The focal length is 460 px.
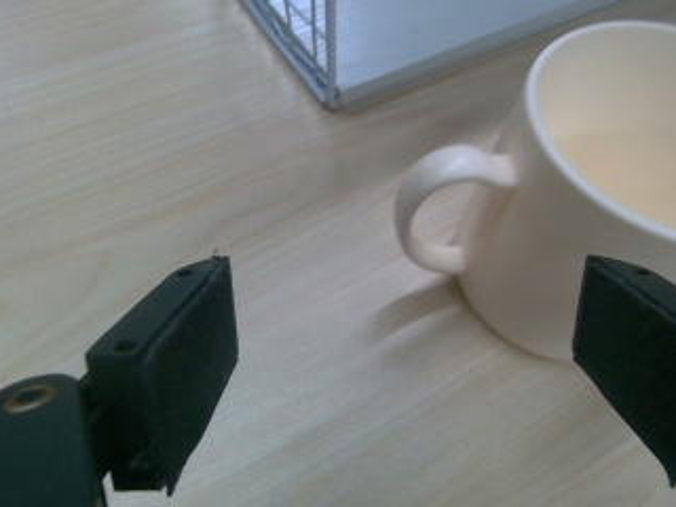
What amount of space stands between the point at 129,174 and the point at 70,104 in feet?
0.193

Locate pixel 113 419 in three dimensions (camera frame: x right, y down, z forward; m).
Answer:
(-0.032, 0.024, 0.067)

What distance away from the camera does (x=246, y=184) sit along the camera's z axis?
0.217 meters

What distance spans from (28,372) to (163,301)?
0.432 ft

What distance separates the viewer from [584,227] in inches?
4.68

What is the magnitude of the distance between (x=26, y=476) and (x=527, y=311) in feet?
0.477

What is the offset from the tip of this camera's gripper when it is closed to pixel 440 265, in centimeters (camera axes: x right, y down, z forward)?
(2.3, -0.3, 5.7)

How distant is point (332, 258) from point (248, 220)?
0.042 metres

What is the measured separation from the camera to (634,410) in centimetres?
7.8

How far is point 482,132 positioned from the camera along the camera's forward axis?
0.234 meters

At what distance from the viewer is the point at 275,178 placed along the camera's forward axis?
0.715ft

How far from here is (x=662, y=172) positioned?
0.164 meters

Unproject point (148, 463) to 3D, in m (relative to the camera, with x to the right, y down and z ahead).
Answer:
(-0.027, 0.030, 0.067)

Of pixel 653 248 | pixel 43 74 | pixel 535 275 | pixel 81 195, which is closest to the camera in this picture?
pixel 653 248

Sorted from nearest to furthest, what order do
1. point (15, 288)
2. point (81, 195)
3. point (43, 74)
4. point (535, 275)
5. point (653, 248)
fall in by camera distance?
point (653, 248) → point (535, 275) → point (15, 288) → point (81, 195) → point (43, 74)

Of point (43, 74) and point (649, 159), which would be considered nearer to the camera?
point (649, 159)

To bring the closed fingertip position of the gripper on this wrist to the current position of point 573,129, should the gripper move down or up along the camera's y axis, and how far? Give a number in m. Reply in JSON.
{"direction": "up", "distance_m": 0.054}

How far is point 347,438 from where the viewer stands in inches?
6.47

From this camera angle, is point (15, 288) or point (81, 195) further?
point (81, 195)

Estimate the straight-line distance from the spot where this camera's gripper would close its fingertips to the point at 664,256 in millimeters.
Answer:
70

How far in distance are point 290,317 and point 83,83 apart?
0.174 metres

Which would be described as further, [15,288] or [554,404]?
[15,288]

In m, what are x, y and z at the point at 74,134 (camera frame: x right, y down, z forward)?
(-0.129, -0.059, 0.230)

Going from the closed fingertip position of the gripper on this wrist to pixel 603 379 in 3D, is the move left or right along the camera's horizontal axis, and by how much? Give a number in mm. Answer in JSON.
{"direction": "right", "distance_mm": 37}

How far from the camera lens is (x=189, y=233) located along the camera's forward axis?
0.204 meters

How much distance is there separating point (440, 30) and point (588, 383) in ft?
0.636

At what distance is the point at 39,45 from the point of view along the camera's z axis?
26.0 cm
